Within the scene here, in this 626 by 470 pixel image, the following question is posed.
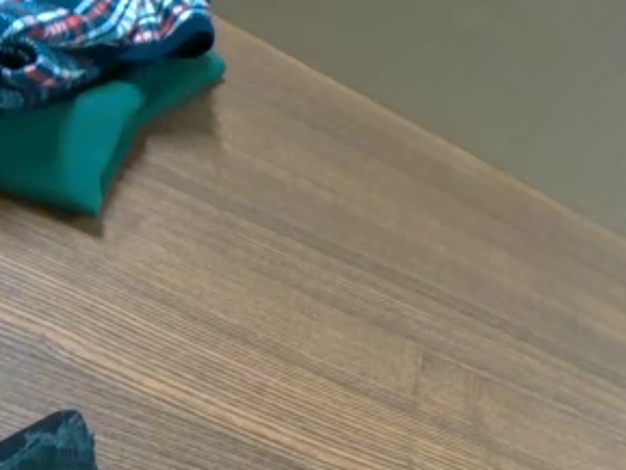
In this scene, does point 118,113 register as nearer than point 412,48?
Yes

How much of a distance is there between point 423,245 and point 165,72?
195 mm

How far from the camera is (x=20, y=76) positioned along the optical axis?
0.315 metres

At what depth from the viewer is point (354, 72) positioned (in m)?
0.605

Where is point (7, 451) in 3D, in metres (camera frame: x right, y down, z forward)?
(-0.034, 0.024, 0.088)

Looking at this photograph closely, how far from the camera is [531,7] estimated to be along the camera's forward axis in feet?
1.781

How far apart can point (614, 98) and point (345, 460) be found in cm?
41.4

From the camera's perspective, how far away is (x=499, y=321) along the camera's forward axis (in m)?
0.441

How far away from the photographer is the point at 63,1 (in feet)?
1.244

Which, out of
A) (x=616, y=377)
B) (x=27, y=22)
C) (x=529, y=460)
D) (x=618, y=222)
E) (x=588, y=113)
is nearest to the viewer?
(x=27, y=22)

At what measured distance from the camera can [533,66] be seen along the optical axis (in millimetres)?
569

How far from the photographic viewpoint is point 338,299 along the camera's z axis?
393 mm

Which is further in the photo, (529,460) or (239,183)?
(239,183)

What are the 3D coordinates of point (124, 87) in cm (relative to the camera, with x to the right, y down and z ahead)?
(-9.9, -8.0, 39.8)

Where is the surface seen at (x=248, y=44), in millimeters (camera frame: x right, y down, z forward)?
(-51, -156, 586)

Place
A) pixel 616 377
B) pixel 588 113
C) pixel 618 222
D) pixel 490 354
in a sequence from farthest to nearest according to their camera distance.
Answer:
pixel 618 222 → pixel 588 113 → pixel 616 377 → pixel 490 354

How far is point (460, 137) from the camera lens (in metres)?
0.618

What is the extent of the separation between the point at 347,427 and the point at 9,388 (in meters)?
0.137

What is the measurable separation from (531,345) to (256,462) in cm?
21.5

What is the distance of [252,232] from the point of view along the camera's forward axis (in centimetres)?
40.5

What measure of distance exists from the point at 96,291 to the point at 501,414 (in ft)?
0.700

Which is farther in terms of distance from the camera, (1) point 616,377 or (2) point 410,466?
(1) point 616,377

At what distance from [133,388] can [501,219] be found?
0.342m
